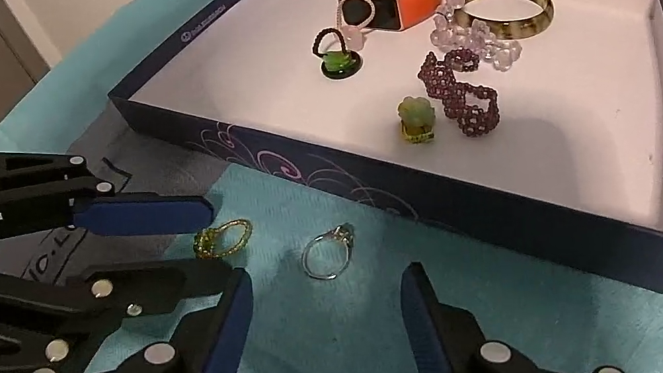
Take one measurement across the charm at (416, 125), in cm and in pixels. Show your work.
Real size ≈ 2.0 cm
Endpoints: (416, 97), (416, 143)
Size in the image = 143 − 97 = 46 px
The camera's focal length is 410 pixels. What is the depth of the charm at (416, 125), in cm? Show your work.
Distance from the camera = focal length × real size / size in the image = 410 × 2.0 / 46 = 17.8 cm
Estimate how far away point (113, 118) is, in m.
0.273
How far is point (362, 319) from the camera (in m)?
0.127
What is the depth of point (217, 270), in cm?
14.0
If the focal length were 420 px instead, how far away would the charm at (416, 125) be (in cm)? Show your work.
Distance from the camera = focal length × real size / size in the image = 420 × 2.0 / 46 = 18.3 cm
